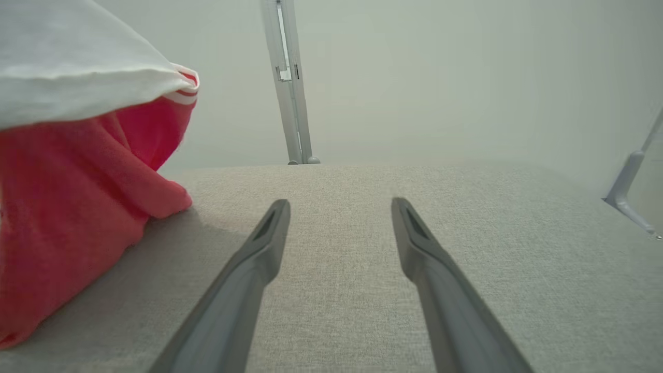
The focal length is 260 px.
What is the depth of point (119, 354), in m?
0.187
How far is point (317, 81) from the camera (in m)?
0.620
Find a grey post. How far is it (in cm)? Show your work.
Position in the image: (290, 83)
Opposite edges: (274, 84), (302, 79)
Size in pixels = sqrt((302 - 274)^2 + (84 - 79)^2) = 28 px
Actual size ≈ 7.0 cm
Depth = focal length * actual size / size in pixels = 260 * 7.0 / 28 = 65.0 cm
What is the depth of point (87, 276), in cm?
22.9
